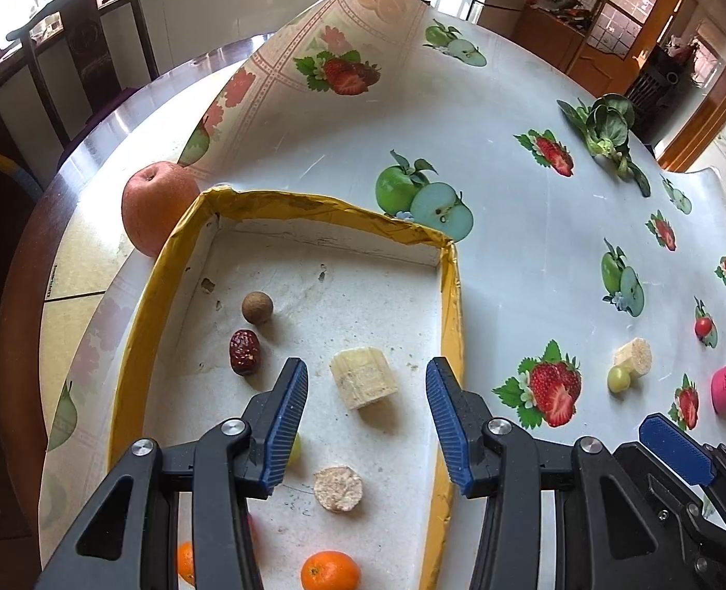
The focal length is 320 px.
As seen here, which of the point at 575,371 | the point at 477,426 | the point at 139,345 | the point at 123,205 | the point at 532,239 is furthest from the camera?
the point at 532,239

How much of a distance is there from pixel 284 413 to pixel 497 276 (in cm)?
22.3

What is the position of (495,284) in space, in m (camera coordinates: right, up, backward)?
(0.111, 0.008, -0.253)

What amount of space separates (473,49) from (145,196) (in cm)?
43.0

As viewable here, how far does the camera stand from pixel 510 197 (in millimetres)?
277

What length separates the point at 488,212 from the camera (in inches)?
10.68

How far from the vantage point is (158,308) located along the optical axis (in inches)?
6.66

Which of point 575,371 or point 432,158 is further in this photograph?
point 432,158

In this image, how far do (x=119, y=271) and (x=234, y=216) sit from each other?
114 millimetres

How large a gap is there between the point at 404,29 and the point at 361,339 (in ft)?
1.249

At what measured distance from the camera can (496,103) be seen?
30.5 cm

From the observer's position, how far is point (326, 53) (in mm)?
275

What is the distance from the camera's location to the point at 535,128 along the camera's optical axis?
30.8 centimetres

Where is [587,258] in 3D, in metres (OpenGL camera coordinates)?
(0.236, 0.036, -0.275)

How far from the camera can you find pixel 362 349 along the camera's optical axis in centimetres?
18.4

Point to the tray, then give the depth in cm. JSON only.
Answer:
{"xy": [138, 317], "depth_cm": 15.2}

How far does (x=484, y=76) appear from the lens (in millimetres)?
314

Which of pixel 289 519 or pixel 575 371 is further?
pixel 575 371
